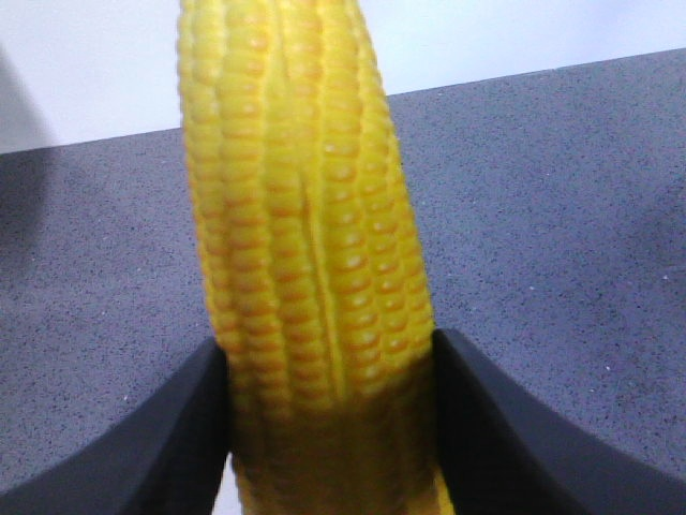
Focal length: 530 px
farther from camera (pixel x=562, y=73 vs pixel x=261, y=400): pixel x=562, y=73
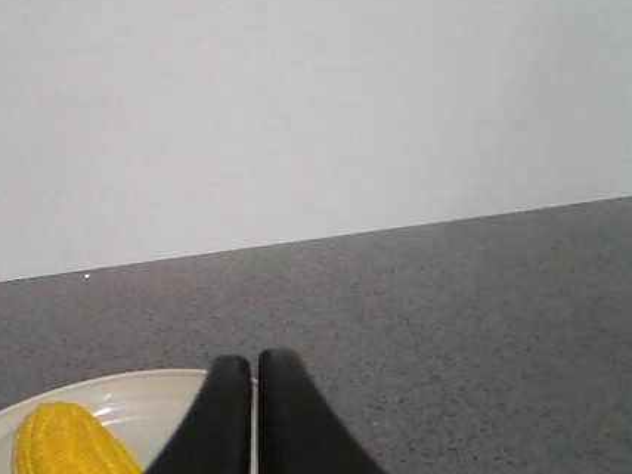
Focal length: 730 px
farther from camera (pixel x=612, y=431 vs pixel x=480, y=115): pixel x=480, y=115
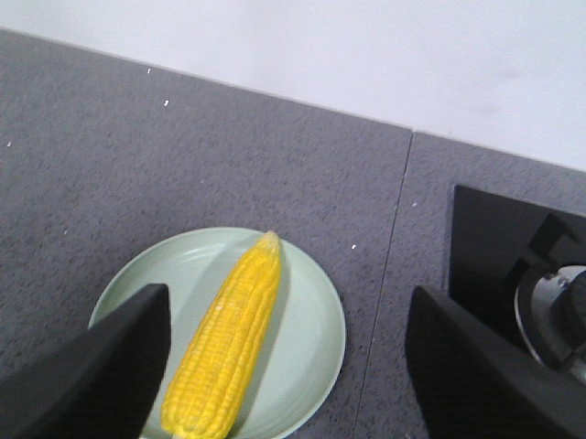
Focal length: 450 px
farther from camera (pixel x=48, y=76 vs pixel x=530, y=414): pixel x=48, y=76
